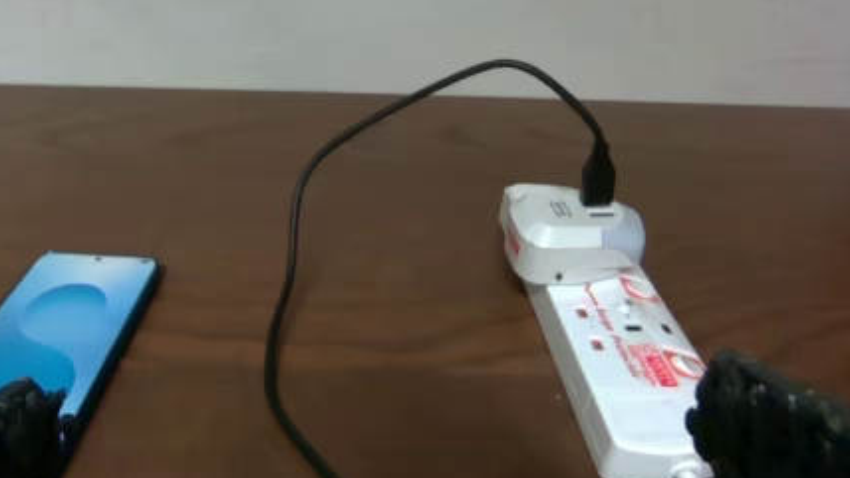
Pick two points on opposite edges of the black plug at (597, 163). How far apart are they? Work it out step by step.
True size ≈ 3.7 cm
Edge pixels: (597, 139), (597, 205)
Apparent size = 205 - 139 = 66 px
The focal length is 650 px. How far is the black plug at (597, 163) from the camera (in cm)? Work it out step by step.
Depth = focal length × true size / apparent size = 650 × 3.7 / 66 = 36.4 cm
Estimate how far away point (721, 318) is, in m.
0.362
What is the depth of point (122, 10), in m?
0.574
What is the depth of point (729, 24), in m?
0.583
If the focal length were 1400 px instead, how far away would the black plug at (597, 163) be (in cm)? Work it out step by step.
Depth = focal length × true size / apparent size = 1400 × 3.7 / 66 = 78.5 cm
